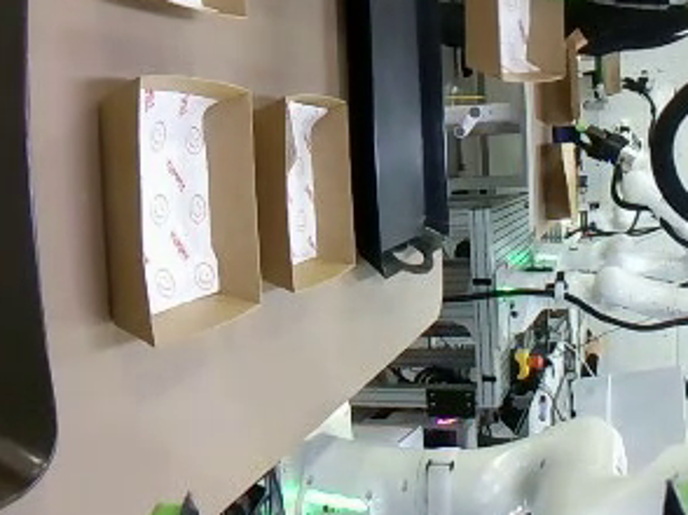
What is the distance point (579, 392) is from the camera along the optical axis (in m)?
2.793

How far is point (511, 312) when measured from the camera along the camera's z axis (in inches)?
100.82

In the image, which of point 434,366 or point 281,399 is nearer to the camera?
point 281,399

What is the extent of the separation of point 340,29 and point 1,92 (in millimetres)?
484

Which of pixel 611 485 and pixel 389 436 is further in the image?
pixel 389 436

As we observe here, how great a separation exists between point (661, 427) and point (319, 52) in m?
2.362

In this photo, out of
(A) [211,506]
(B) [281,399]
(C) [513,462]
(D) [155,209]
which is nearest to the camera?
(D) [155,209]

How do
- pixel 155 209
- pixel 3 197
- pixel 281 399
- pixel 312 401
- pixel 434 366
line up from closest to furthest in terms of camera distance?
pixel 3 197 < pixel 155 209 < pixel 281 399 < pixel 312 401 < pixel 434 366

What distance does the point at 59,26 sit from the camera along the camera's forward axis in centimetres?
40.7

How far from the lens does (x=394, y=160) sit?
92.8cm

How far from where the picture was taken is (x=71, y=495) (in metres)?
0.411

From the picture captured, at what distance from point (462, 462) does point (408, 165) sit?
14.55 inches

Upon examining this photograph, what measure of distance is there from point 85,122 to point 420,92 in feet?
2.146

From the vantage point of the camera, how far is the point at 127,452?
0.461 m

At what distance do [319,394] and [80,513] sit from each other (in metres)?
0.336

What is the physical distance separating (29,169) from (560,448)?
2.658 feet

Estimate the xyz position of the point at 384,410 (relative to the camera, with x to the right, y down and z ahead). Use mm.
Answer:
(125, 492, 2689)

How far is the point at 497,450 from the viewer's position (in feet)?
3.362

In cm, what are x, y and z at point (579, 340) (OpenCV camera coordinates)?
(83.0, 30.0, 292.0)

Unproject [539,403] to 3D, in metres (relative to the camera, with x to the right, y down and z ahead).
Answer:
(0.628, 0.481, 2.681)

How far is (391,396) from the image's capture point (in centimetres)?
267.0

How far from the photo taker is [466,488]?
99.2 cm

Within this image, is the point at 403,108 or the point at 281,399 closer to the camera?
the point at 281,399
